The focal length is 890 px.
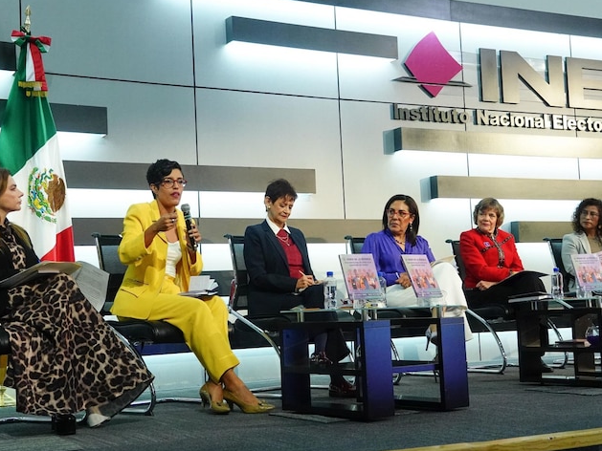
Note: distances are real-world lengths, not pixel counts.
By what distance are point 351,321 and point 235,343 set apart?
207 centimetres

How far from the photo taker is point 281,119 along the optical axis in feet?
20.5

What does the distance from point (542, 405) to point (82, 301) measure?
1998 millimetres

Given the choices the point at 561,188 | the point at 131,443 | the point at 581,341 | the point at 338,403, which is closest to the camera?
the point at 131,443

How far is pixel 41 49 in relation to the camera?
200 inches

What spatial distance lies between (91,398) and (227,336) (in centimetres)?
75

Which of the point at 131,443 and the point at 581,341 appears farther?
the point at 581,341

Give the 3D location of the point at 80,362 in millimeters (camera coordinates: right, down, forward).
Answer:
(-889, 554, 3575)

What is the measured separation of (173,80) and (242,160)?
0.71m

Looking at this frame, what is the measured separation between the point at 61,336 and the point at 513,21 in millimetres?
5047

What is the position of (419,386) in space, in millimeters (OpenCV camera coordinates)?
(683, 928, 5103)

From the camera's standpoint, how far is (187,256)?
14.6ft

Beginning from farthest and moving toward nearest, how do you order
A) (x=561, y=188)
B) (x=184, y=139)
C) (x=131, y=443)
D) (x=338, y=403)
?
(x=561, y=188) → (x=184, y=139) → (x=338, y=403) → (x=131, y=443)

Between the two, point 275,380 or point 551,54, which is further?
point 551,54

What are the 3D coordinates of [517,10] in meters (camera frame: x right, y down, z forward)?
(1.78, -1.77, 7.27)

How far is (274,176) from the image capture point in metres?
6.09

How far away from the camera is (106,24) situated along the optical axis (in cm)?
568

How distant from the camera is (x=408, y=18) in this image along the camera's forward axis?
691 cm

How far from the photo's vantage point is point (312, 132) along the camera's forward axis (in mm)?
6359

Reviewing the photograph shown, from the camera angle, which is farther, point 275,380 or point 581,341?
point 275,380

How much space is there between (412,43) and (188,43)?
6.23 ft

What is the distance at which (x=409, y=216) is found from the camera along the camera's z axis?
510 centimetres

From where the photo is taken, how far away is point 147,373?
3.64 m
